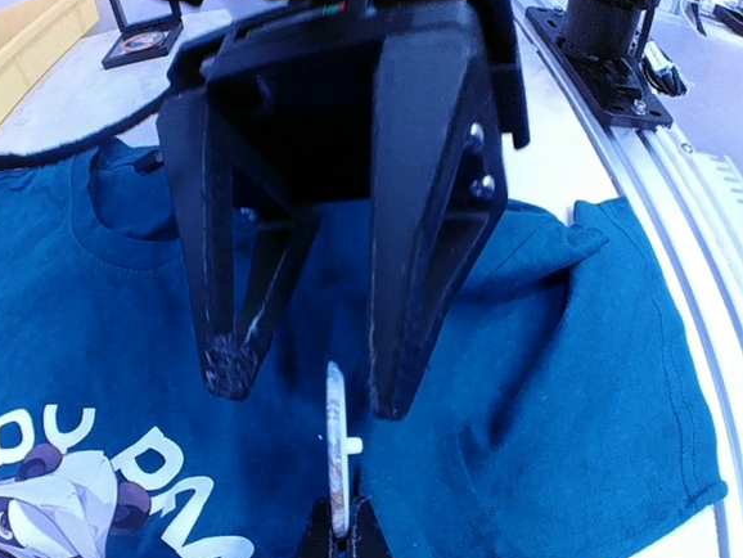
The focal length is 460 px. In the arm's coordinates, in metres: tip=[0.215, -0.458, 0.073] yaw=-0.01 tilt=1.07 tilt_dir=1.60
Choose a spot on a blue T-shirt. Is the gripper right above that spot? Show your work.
Blue T-shirt: pixel (85, 469)
Where the gripper would land: (353, 532)
Gap right in the picture ≈ -0.110 m
Gap up in the picture ≈ 0.019 m
Picture right, in the arm's axes = (cos(yaw), sin(yaw)) = (cos(-0.01), sin(-0.01)) = (1.000, -0.010)
Picture up, in the arm's axes = (-sin(yaw), cos(yaw)) = (0.010, 1.000)
Move = gap right × picture right + gap up × picture up = -0.110 × (1.000, -0.010) + 0.019 × (0.010, 1.000) = (-0.110, 0.020) m
Goal = tip + move = (0.215, -0.458) + (-0.110, 0.020) = (0.105, -0.438) m
Distance to move = √((-0.110)² + 0.020²) = 0.112 m
Lined up (within 0.02 m)? 0.112 ≥ 0.02, so no
